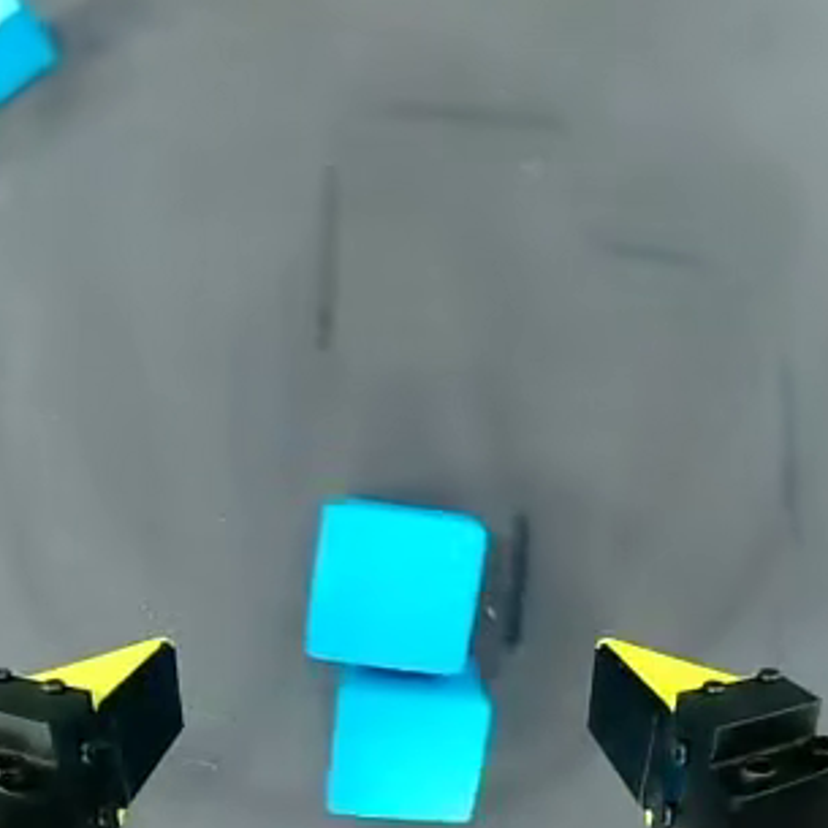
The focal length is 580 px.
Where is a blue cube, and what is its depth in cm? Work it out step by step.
Pixel: (397, 576)
Edges: (313, 576), (479, 599)
Apparent size = sqrt((479 - 313)**2 + (599 - 576)**2) = 168 px
Physical size ~ 3.0 cm
Depth = focal length * physical size / apparent size = 580 * 3.0 / 168 = 10.4 cm
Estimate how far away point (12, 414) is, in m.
0.129
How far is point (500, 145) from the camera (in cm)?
13.5
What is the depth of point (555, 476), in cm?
13.3
